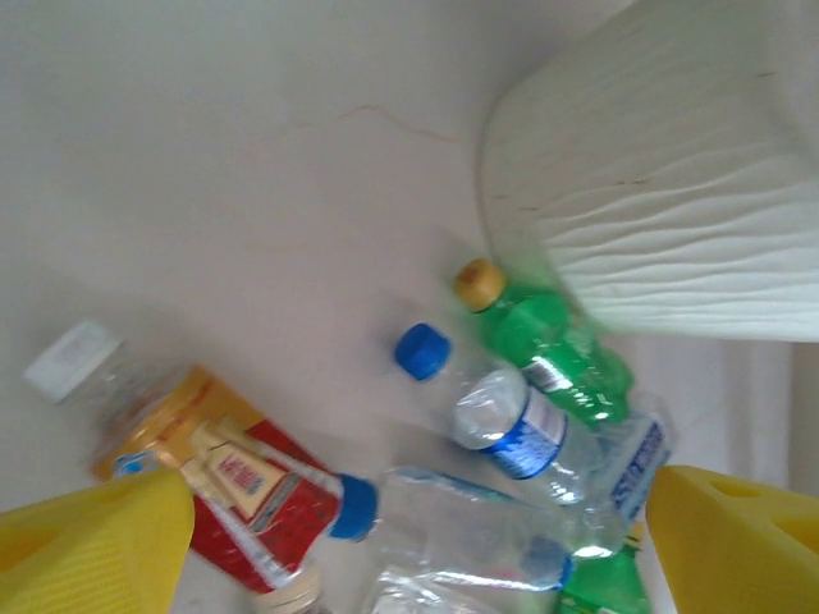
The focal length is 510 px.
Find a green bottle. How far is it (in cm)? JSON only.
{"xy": [604, 585], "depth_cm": 35.2}
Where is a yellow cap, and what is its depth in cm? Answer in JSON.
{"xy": [479, 284], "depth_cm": 30.2}
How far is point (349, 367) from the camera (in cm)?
29.2
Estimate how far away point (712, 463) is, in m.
0.54
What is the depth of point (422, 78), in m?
0.34
